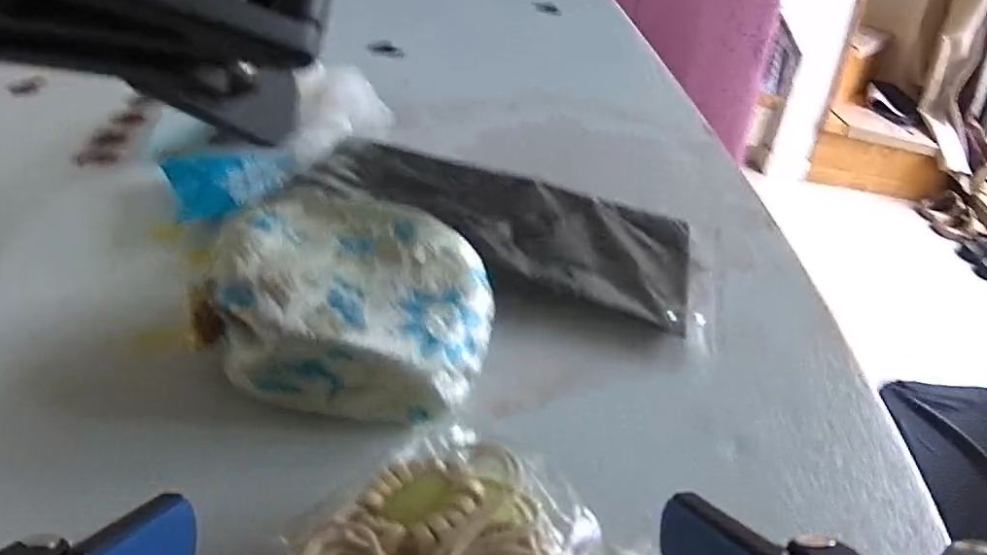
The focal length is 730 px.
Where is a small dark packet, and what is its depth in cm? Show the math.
Location: (620, 258)
Endpoints: (306, 171), (689, 281)
Apparent span = √((689 - 306)² + (281 - 171)²) = 398 px
True span ≈ 17.1 cm
Distance from the camera = focal length · true span / apparent span = 730 · 17.1 / 398 = 31.4 cm
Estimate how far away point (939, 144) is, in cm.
196.0
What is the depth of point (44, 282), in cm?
25.6
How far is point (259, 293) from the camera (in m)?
0.198
